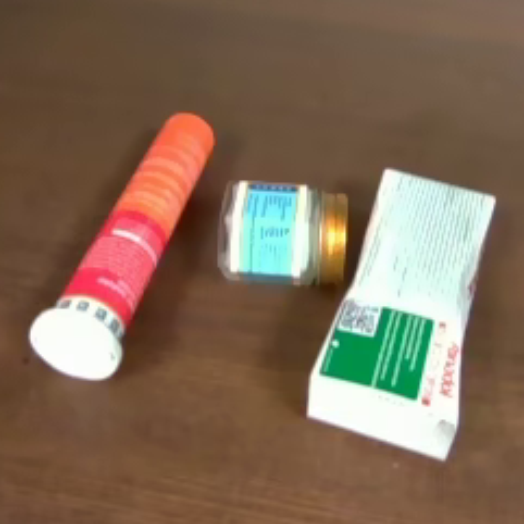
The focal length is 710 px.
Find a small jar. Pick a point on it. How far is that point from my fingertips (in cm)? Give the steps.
Where the fingertips would meet: at (278, 422), depth ≈ 9.5 cm
Small jar: at (283, 233), depth ≈ 28.3 cm
Ahead = object depth - fingertip depth = 28.3 - 9.5 = 18.8 cm
Right of the fingertips ≈ 0.0 cm
Down from the fingertips ≈ -0.9 cm
Straight-line distance = √(ahead² + right² + down²) = √(18.8² + 0.0² + (-0.9)²) = 18.8 cm
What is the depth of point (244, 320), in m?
0.29
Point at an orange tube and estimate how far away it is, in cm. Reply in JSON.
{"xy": [131, 235], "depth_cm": 28.6}
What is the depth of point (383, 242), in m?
0.29
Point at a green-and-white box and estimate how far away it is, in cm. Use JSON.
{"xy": [407, 314], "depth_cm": 25.9}
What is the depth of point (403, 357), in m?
0.25
